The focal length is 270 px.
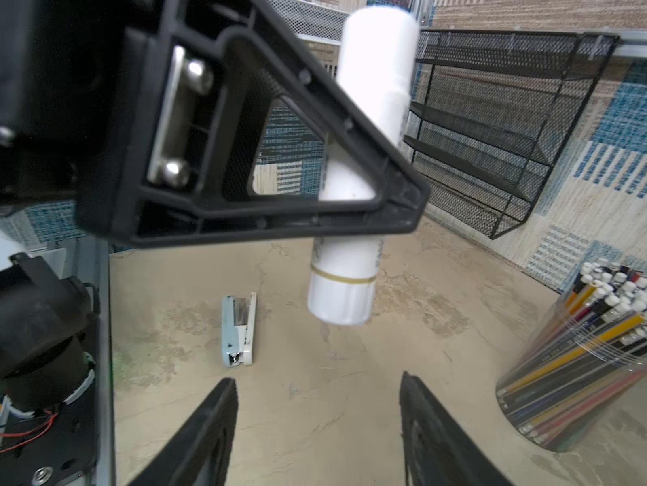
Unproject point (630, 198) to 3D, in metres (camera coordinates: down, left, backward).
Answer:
(-0.070, -0.511, -0.461)

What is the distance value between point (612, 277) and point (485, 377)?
0.19m

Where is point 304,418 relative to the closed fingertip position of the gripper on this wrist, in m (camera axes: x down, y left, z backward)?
(0.132, 0.019, -0.209)

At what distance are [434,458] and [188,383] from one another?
327 mm

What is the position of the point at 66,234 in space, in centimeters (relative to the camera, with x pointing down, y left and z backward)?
(-1.5, 47.5, -49.9)

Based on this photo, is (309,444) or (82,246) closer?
(309,444)

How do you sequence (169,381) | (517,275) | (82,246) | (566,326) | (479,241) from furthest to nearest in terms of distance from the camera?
1. (479,241)
2. (517,275)
3. (82,246)
4. (169,381)
5. (566,326)

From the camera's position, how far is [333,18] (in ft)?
1.74

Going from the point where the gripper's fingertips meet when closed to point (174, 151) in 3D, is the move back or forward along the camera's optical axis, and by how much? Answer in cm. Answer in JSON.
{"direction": "back", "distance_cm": 3.0}

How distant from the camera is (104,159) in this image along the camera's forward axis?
0.199 ft

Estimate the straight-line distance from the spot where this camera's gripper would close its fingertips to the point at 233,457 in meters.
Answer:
0.24

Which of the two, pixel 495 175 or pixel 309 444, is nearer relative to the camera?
pixel 309 444

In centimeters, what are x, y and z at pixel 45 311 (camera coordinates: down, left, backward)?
(5.4, 23.4, -22.7)

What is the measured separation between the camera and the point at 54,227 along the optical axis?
1.591 ft

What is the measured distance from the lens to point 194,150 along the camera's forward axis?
7.0 centimetres

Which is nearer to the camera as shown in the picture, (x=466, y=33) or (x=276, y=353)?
(x=276, y=353)

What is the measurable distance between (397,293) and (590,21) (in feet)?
1.72

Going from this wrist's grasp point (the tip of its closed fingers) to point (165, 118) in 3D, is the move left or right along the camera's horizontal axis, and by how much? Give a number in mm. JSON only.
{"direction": "left", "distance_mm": 33}

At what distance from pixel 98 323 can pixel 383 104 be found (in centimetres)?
45.5

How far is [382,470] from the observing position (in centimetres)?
27.4

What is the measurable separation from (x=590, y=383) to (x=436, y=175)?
1.813ft

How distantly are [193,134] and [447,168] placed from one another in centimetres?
74.0

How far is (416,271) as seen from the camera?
1.777ft

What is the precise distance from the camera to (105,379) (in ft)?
1.03

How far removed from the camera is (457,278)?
0.54 metres

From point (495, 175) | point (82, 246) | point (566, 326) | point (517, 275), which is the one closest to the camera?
point (566, 326)

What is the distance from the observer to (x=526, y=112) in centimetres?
53.4
